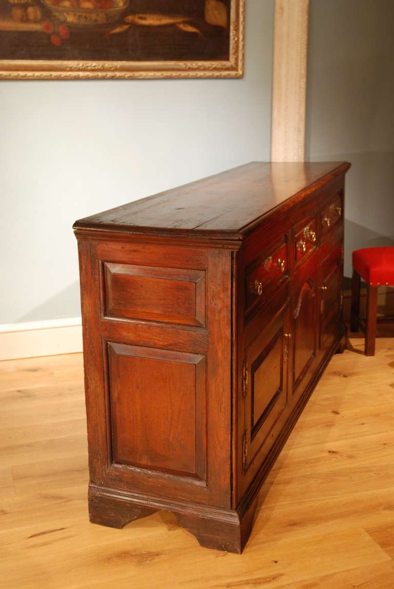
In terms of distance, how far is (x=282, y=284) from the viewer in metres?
2.78

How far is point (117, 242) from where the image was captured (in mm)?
2275

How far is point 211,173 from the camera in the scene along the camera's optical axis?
4.25 metres

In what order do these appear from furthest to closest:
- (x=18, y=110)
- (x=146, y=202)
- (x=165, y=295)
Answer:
1. (x=18, y=110)
2. (x=146, y=202)
3. (x=165, y=295)

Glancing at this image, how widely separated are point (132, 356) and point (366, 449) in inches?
50.0

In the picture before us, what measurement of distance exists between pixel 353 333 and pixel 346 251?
0.56m

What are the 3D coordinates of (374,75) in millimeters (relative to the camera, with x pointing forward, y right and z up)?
(4465, 1139, 1404)

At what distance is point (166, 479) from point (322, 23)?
9.97 ft

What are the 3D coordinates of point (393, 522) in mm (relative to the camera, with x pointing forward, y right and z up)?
(2525, 713, -826)

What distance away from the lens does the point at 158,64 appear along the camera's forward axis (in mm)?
3928

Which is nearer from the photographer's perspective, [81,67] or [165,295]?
[165,295]

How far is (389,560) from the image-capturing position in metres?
2.32

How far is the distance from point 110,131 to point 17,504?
2.18 m

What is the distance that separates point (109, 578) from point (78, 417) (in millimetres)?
1237

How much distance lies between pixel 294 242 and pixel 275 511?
1.08 meters

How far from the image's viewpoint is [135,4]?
12.5ft

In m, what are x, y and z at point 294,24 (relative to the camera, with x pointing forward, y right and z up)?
(4.09, 0.57, 1.58)

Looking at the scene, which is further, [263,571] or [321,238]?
[321,238]

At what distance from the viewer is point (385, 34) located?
14.4 ft

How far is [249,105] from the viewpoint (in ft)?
13.8

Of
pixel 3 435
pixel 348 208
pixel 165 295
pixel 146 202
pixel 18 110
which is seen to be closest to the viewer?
pixel 165 295

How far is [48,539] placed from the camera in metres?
2.48
